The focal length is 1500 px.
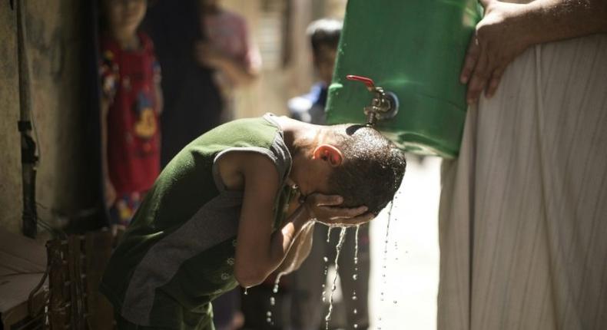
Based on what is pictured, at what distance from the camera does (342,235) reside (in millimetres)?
5215

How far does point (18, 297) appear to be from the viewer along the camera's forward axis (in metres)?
4.45

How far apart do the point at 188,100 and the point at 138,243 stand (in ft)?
14.4

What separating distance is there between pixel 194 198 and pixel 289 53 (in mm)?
16739

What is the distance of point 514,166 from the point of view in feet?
16.0

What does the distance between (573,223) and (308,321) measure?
11.4ft

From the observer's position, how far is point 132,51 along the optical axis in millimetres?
7281

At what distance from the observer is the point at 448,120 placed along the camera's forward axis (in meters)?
4.89

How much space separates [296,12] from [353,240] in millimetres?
13880

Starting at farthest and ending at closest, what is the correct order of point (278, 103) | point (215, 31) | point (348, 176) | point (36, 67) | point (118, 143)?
1. point (278, 103)
2. point (215, 31)
3. point (118, 143)
4. point (36, 67)
5. point (348, 176)

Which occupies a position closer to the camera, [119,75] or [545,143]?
[545,143]

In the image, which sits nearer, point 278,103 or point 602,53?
point 602,53

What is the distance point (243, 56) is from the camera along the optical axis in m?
9.70

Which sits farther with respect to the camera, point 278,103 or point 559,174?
point 278,103

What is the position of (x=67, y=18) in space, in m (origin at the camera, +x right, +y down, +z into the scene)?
(-0.99, -0.62, 6.32)

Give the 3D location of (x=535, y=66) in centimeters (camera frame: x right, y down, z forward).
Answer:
(75, -32, 482)

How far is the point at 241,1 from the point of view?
17562 mm

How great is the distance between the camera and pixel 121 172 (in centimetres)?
720

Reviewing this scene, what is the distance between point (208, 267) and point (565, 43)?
1360 millimetres

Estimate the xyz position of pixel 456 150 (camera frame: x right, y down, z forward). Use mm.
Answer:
(514, -50, 5035)

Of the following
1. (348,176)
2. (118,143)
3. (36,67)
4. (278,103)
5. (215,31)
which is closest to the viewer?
(348,176)

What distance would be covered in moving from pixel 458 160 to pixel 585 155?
486 mm

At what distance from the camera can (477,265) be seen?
16.1 feet
